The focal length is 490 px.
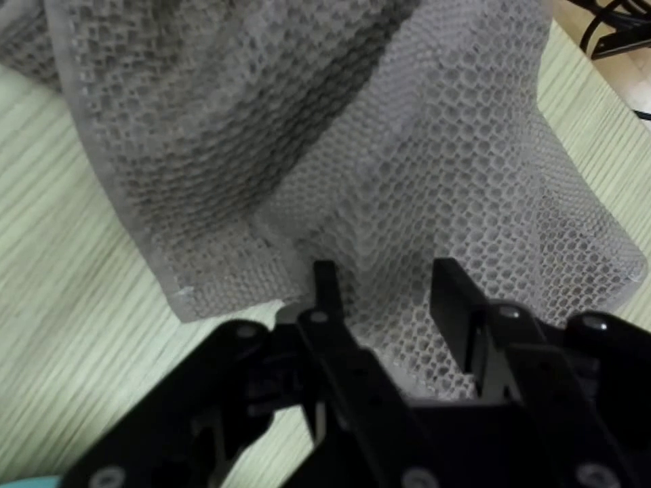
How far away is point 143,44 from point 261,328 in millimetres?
88

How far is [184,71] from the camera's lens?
0.146 meters

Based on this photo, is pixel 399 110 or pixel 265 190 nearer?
pixel 399 110

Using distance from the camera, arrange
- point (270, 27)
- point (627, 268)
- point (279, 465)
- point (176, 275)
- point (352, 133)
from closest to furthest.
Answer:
point (270, 27) → point (352, 133) → point (176, 275) → point (279, 465) → point (627, 268)

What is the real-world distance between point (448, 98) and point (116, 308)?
13.7cm

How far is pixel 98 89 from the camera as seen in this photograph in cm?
13.8

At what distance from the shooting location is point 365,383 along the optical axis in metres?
0.092

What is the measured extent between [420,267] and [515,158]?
4.7 centimetres

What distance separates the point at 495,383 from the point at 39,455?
0.553 ft

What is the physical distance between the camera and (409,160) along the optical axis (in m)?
0.155

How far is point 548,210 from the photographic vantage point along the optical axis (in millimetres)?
240

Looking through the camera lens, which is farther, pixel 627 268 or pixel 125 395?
pixel 627 268

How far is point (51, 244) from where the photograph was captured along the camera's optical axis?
0.170 meters

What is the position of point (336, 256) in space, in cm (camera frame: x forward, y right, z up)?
(16.3, 0.3, -0.4)

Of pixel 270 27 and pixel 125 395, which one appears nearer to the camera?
pixel 270 27

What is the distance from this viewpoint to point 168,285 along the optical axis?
18.1 centimetres

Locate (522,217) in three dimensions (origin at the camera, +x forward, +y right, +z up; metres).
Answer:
(0.175, 0.068, 0.009)

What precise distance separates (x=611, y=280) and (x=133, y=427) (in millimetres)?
242

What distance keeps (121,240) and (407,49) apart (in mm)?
118

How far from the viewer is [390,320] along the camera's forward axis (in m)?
0.170

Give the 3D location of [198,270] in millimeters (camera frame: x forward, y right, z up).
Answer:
(181, -47, -10)

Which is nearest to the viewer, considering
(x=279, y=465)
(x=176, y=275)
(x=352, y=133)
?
(x=352, y=133)

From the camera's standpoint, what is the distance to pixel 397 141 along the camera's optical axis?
0.152 meters
